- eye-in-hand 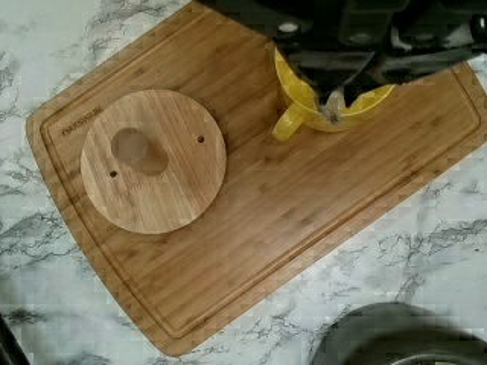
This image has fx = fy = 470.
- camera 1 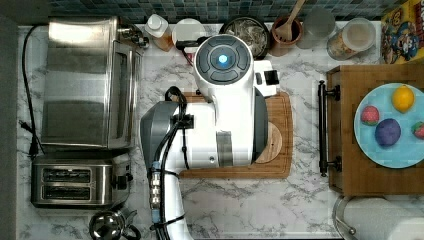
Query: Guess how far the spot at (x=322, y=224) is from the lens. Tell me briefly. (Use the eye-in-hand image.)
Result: That's 45.7 cm.
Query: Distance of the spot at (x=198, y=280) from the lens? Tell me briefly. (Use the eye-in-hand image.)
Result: Looks like 46.2 cm.
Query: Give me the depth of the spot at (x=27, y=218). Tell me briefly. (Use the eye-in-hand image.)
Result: It's 50.8 cm away.
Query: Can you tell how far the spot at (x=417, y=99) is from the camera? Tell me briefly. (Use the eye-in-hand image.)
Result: That's 46.3 cm.
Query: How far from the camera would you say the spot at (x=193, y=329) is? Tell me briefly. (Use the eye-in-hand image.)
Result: Maybe 45.9 cm.
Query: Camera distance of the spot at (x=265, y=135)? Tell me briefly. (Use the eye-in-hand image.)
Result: It's about 47.2 cm away.
